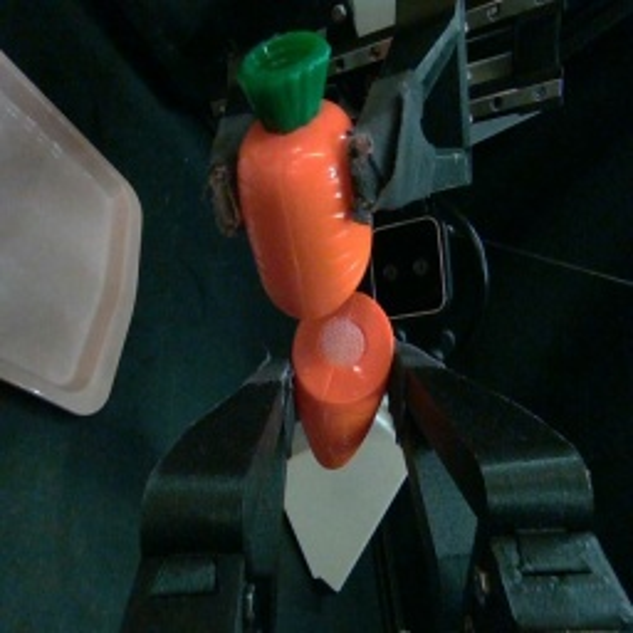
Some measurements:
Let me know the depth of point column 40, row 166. 9.5 inches
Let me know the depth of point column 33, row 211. 8.8 inches
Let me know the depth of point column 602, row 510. 16.2 inches
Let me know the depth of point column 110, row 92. 13.2 inches
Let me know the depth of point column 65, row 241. 9.3 inches
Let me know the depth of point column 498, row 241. 22.9 inches
